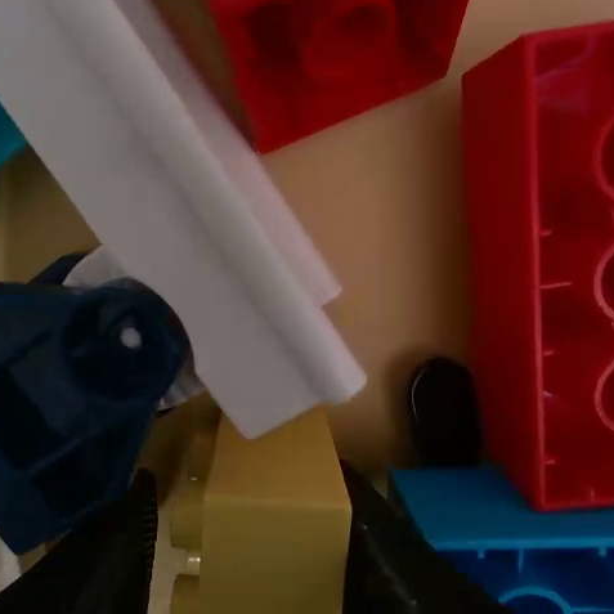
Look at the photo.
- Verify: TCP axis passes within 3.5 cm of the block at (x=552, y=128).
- Nope
